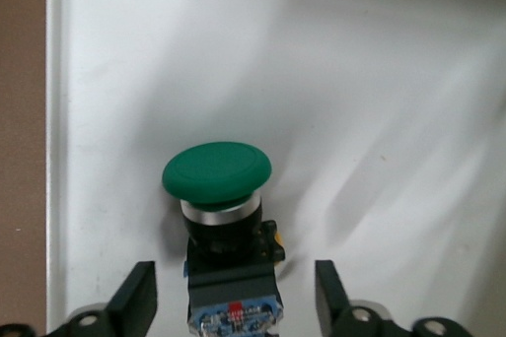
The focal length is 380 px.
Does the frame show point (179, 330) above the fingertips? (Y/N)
N.
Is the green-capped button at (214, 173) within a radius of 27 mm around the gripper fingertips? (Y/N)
N.
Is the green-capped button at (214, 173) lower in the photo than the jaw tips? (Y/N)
N.
